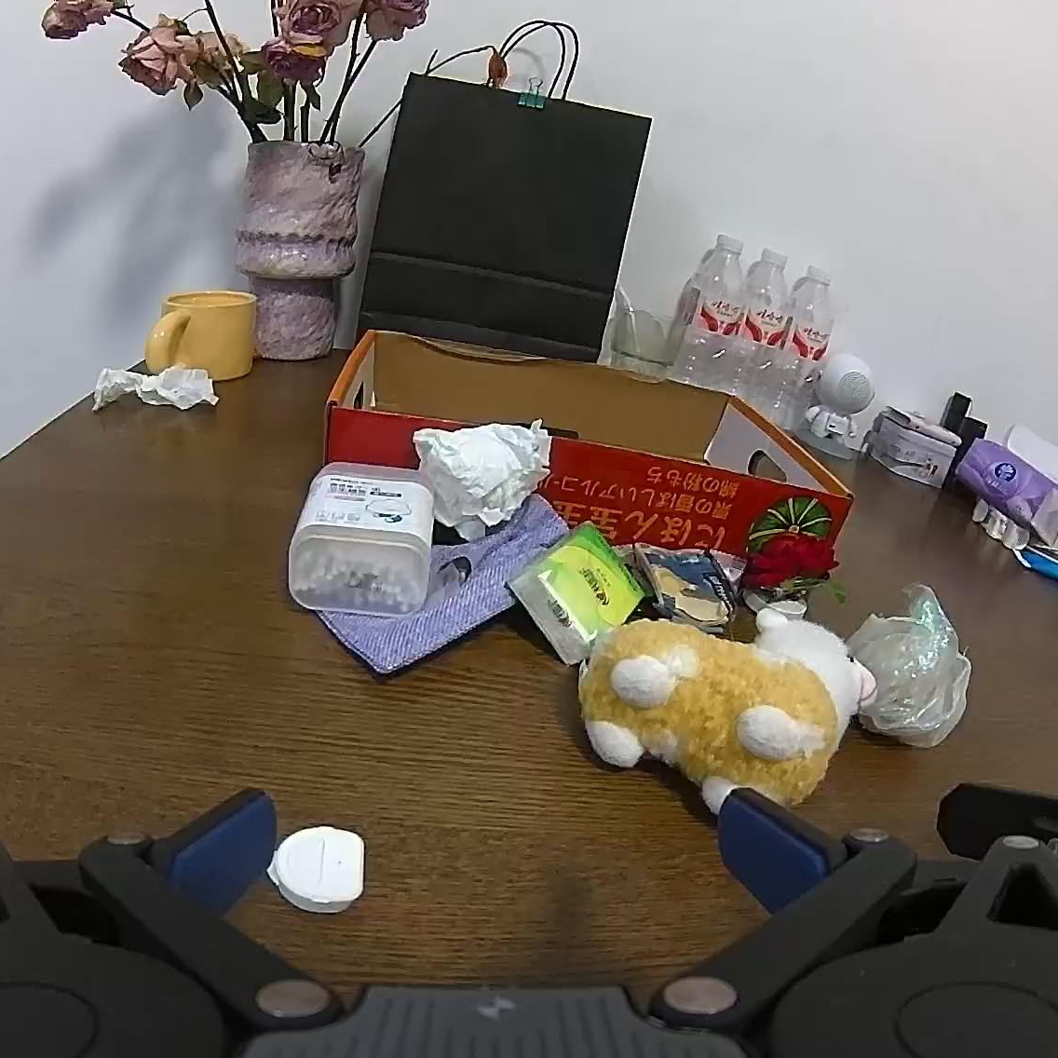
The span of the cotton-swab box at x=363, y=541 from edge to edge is 6.2 cm.
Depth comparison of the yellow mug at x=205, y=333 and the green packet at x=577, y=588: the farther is the yellow mug.
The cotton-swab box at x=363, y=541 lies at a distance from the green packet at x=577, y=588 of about 10.1 cm.
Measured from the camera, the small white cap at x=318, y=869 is 20.0 cm away.
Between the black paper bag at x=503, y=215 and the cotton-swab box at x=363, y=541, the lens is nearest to the cotton-swab box.
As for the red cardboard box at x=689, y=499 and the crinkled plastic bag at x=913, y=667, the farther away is the red cardboard box.
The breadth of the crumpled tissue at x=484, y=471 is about 6.1 cm.
